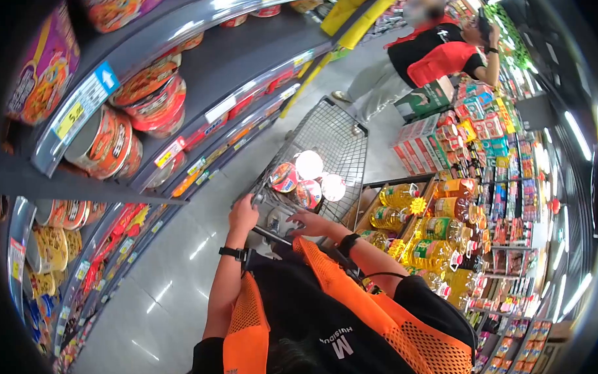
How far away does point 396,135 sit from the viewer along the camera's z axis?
2042 mm

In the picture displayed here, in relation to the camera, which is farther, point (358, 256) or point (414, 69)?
point (414, 69)

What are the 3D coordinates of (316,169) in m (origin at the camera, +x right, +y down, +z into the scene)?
(0.089, -0.092, 1.028)

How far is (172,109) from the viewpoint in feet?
1.068

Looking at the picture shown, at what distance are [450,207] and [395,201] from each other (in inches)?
18.11

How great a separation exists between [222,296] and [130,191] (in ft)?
1.138

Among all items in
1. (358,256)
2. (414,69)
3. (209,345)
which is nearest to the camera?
(209,345)

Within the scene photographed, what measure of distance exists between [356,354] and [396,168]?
2044 mm

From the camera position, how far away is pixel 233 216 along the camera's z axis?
1.794 feet

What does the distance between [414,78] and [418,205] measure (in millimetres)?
851

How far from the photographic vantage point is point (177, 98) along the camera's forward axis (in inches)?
12.84

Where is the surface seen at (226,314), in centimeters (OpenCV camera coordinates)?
(-16.6, 29.0, 37.2)

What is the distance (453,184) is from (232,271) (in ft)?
4.005

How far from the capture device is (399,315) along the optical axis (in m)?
0.225

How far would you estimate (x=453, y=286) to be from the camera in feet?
3.249

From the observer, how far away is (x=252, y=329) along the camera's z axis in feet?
0.882

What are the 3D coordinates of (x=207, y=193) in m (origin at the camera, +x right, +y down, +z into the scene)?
(-0.615, 0.042, 1.262)

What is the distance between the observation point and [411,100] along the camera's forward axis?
1.953 metres

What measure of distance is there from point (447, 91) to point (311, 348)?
8.237ft

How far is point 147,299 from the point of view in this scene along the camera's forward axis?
0.926 meters

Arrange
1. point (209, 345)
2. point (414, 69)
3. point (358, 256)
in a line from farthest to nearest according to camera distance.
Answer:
point (414, 69) > point (358, 256) > point (209, 345)
